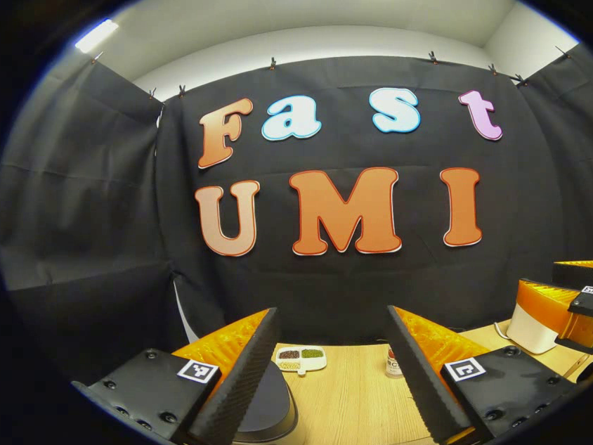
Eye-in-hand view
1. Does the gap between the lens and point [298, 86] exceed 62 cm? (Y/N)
Y
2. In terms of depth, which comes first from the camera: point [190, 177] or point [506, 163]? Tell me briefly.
Point [506, 163].
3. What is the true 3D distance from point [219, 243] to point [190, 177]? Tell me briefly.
That's roughly 39.3 cm.
